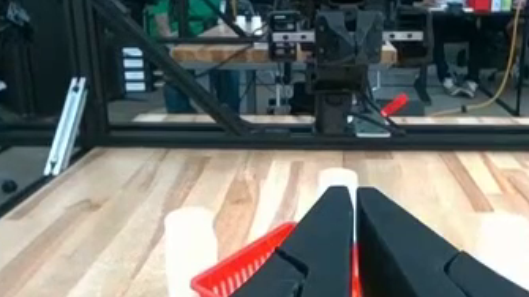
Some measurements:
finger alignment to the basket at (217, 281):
7.9 centimetres left and 17.1 centimetres down.
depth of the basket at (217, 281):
35.5 centimetres.
